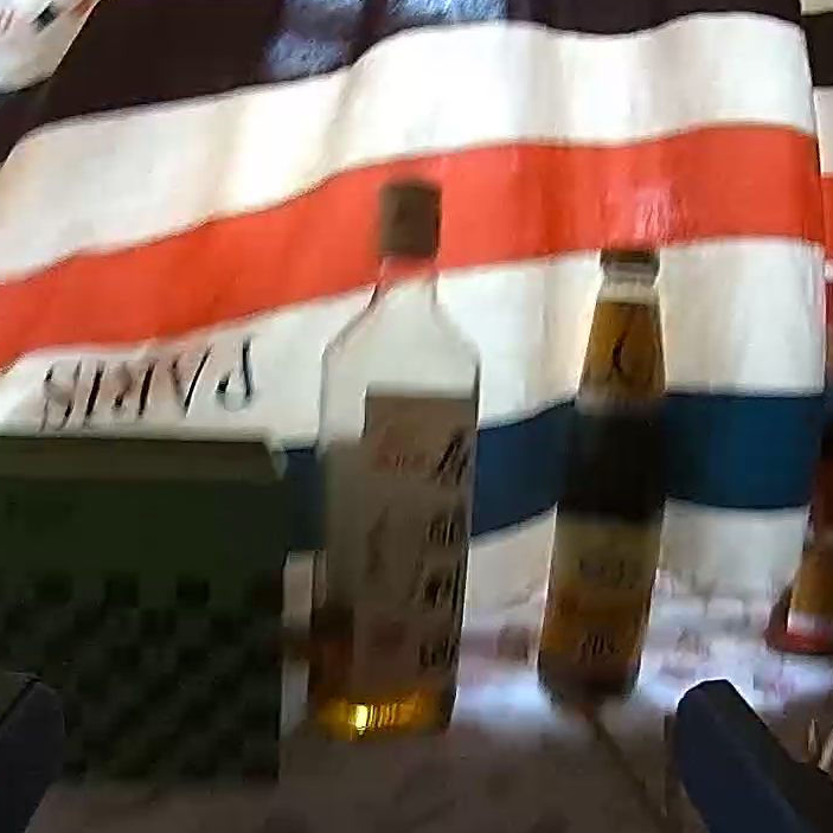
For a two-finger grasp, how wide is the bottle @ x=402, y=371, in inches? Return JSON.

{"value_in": 2.7}

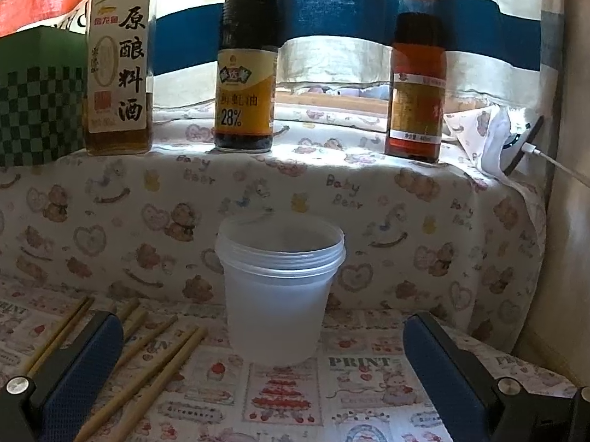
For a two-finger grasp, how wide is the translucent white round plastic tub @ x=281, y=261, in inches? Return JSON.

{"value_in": 2.9}

